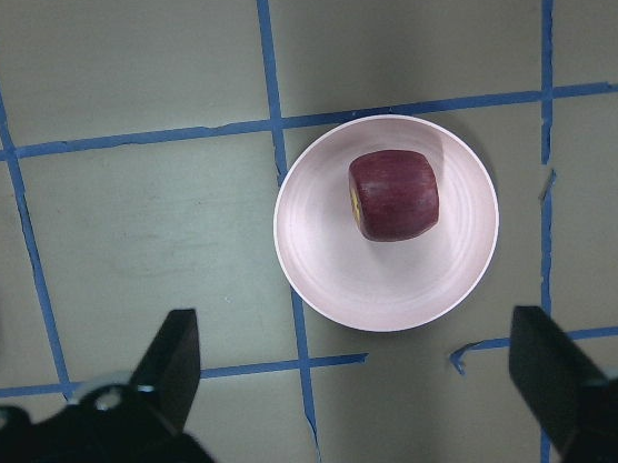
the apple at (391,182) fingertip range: 251 millimetres
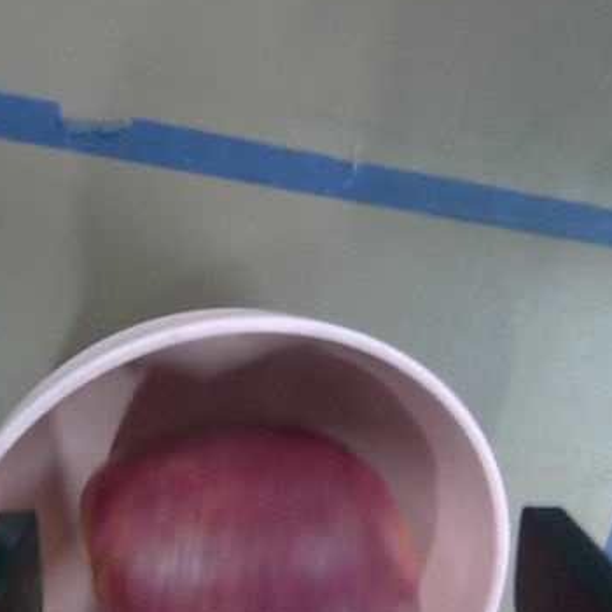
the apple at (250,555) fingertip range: 7 millimetres
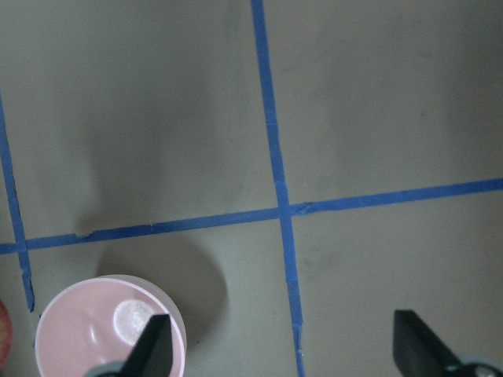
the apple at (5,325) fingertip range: 185 millimetres
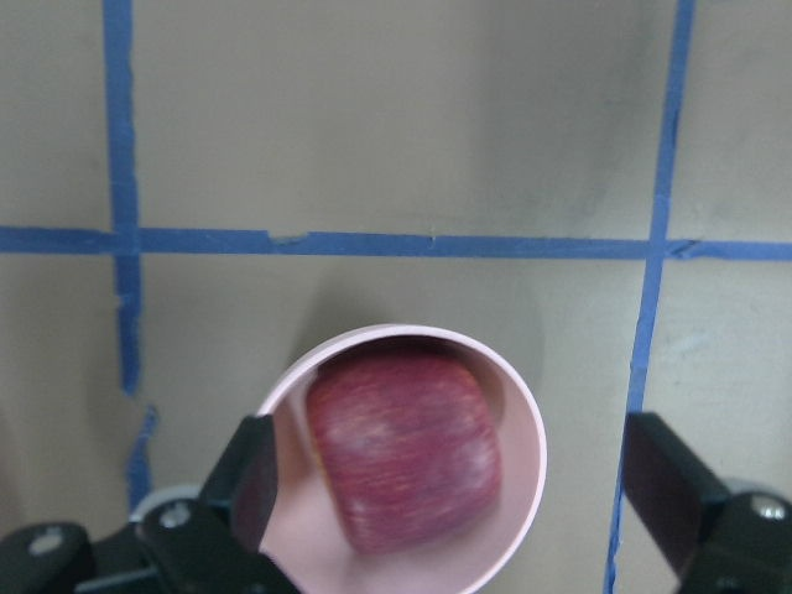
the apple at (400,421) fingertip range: 48 millimetres
